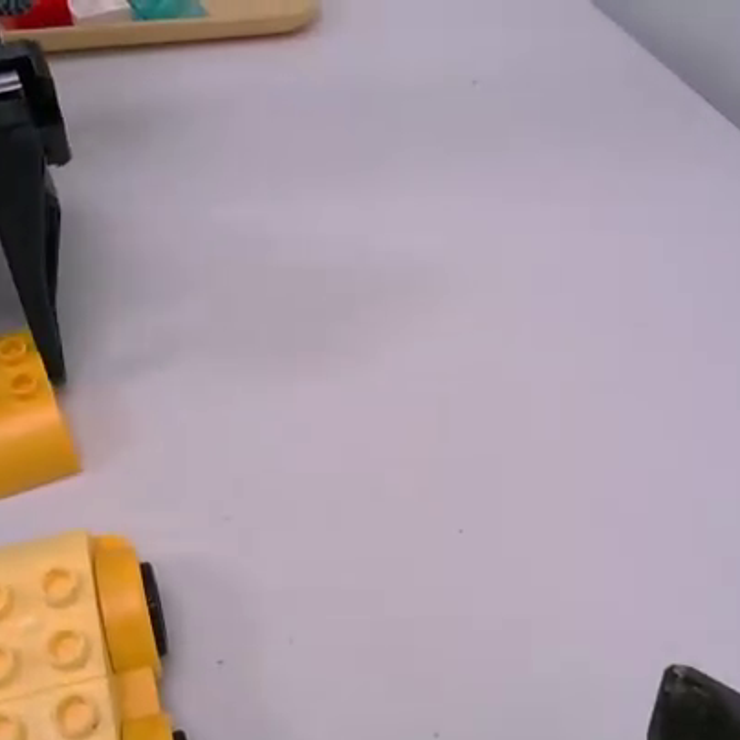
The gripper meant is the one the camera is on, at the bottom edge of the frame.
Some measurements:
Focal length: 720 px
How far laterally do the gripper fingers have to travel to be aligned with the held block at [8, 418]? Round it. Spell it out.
nine centimetres left

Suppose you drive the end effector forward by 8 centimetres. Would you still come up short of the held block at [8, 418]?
yes

